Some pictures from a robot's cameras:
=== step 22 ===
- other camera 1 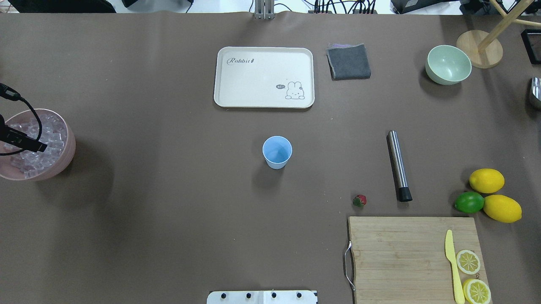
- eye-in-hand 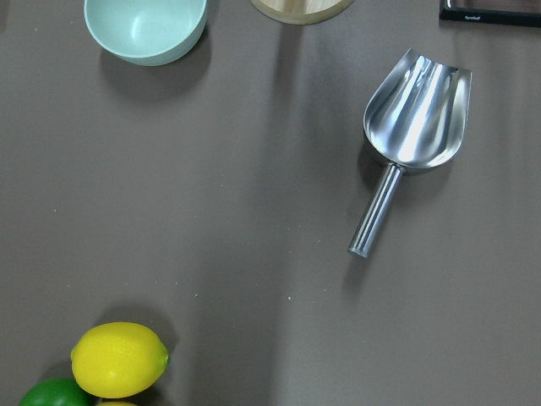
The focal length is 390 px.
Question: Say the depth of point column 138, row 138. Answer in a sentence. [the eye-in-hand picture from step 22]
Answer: Measured from the camera, point column 138, row 138 is 0.450 metres away.

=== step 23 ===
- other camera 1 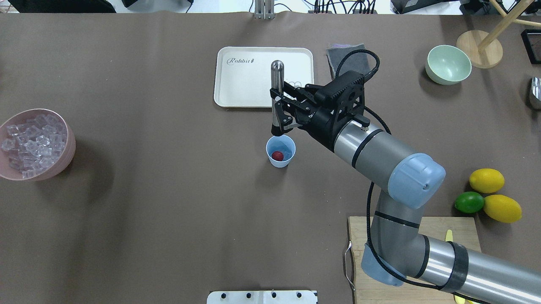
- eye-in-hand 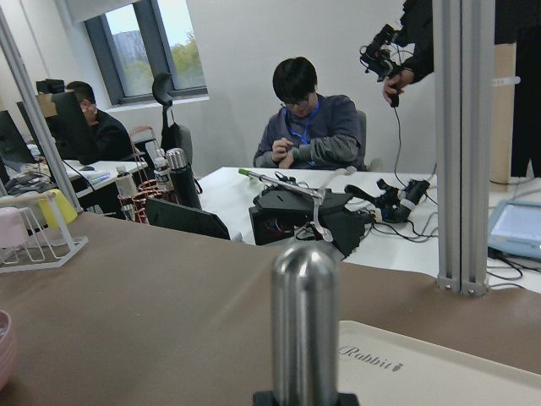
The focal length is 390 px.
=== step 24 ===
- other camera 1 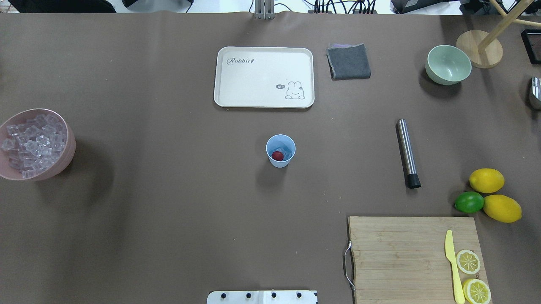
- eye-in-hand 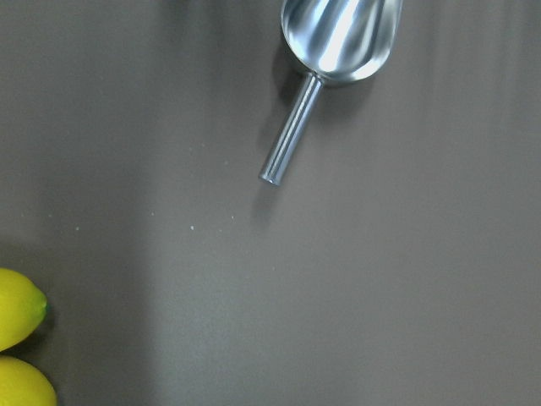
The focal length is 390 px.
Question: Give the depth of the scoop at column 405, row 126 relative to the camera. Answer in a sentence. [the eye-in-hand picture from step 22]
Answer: Looking through the camera, the scoop at column 405, row 126 is about 0.402 metres away.

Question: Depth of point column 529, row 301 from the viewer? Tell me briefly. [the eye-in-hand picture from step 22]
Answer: The depth of point column 529, row 301 is 0.384 metres.

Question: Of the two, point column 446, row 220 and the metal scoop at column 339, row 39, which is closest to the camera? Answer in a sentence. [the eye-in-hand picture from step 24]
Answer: Between point column 446, row 220 and the metal scoop at column 339, row 39, the one that comes first in depth is the metal scoop at column 339, row 39.

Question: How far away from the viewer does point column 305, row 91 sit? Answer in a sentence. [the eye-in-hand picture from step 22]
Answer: The camera is separated from point column 305, row 91 by 0.443 metres.

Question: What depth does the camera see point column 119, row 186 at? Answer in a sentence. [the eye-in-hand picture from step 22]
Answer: The estimated depth of point column 119, row 186 from the camera is 0.441 metres.

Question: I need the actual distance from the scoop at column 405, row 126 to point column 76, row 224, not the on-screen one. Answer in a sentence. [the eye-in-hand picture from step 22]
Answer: The segment joining the scoop at column 405, row 126 and point column 76, row 224 has a length of 0.372 metres.

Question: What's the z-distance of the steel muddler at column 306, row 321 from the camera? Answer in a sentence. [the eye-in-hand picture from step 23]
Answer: The estimated depth of the steel muddler at column 306, row 321 from the camera is 0.110 metres.

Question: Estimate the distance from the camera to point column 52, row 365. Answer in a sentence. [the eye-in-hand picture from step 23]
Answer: The estimated depth of point column 52, row 365 from the camera is 0.639 metres.

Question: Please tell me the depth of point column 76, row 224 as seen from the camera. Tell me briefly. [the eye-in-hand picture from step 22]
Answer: The depth of point column 76, row 224 is 0.437 metres.

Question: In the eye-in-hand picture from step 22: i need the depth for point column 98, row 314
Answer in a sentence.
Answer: The distance from the camera to point column 98, row 314 is 0.417 metres.

